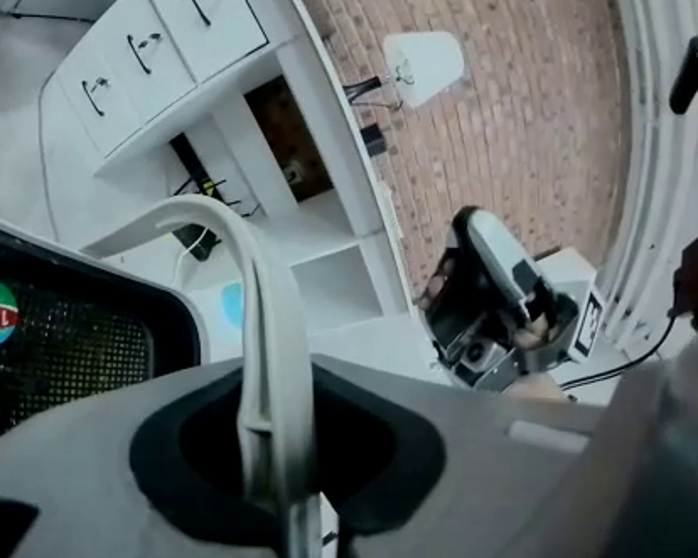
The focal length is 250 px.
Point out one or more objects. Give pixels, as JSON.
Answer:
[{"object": "pale curved plastic handle", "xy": [260, 309]}]

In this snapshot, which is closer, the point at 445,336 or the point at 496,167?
the point at 445,336

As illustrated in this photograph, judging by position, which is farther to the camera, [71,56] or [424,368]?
[424,368]

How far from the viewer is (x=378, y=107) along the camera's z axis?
92.8 centimetres

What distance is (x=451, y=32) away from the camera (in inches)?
29.48

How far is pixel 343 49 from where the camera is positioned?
0.757 m

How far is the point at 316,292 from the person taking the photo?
1082mm

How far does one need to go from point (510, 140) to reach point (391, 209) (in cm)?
69.8

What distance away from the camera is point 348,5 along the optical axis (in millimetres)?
643

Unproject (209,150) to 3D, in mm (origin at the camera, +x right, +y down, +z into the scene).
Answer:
(-586, -551, 892)

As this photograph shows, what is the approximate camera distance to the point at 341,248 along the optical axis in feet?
2.260

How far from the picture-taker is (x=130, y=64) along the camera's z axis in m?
0.303

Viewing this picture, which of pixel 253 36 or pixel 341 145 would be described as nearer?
pixel 253 36

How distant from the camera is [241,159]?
86.5 cm

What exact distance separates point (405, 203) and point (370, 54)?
691 millimetres

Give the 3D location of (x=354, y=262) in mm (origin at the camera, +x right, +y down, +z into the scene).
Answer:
(28, -74, 1153)

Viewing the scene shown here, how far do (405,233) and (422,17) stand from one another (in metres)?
0.996

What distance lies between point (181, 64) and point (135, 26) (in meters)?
0.158
